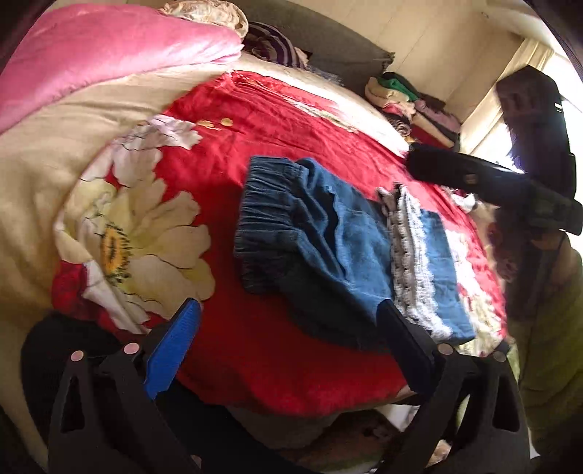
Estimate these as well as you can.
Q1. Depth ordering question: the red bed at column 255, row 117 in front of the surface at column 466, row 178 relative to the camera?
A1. no

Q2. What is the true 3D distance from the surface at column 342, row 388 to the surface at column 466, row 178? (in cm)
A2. approximately 16.8 cm

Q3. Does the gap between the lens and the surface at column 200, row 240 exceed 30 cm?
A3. no

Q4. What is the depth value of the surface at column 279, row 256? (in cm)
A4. approximately 12.9 cm

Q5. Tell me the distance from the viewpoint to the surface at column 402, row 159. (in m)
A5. approximately 0.556 m

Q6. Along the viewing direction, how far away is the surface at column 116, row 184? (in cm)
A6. approximately 14.4 cm

